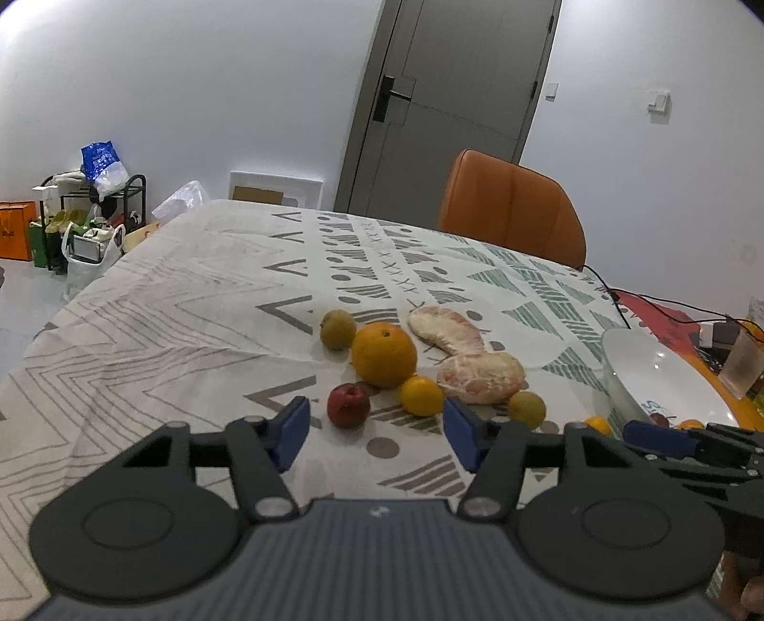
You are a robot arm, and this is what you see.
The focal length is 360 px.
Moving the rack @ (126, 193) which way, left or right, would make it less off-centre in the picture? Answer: right
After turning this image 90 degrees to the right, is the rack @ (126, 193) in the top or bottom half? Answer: top
